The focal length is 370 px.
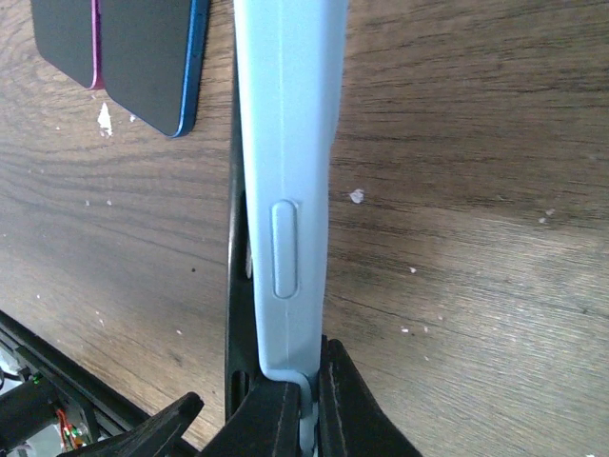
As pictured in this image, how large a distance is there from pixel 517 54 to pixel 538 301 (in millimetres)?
75

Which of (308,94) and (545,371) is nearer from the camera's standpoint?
(308,94)

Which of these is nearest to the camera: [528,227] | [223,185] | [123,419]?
[528,227]

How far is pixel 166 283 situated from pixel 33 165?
179 mm

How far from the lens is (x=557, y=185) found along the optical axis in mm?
106

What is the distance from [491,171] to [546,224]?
0.073 ft

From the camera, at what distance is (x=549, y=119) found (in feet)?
0.337

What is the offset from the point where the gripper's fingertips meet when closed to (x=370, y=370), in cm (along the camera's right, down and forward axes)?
(2.9, 3.0, 7.3)

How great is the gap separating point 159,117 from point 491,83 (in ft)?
0.497

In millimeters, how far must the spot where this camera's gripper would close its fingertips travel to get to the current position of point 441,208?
70

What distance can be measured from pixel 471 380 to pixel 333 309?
0.062 m

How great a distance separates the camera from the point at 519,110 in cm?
10.6

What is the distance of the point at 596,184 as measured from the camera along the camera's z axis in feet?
0.332

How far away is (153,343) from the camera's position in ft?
0.931

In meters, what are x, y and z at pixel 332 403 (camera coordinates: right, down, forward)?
(0.005, 0.031, 0.065)

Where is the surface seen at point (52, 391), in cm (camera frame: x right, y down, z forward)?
(-30.5, 19.9, 44.8)

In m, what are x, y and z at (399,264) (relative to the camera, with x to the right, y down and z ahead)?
(0.037, 0.014, 0.143)

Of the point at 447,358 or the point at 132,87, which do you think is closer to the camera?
the point at 447,358

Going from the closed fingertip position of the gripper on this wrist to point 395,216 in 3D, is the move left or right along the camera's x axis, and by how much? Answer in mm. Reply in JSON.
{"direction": "right", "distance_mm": 33}

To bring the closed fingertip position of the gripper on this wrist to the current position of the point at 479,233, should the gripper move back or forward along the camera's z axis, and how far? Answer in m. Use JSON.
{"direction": "forward", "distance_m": 0.028}

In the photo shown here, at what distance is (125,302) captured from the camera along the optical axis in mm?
291

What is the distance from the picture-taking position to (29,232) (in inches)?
14.53

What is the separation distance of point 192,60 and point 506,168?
0.135 m

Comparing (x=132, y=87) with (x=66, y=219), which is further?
(x=66, y=219)

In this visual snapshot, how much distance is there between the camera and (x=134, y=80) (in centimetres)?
19.0

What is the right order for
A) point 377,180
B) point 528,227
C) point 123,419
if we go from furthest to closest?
1. point 123,419
2. point 377,180
3. point 528,227

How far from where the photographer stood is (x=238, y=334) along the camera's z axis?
0.077m
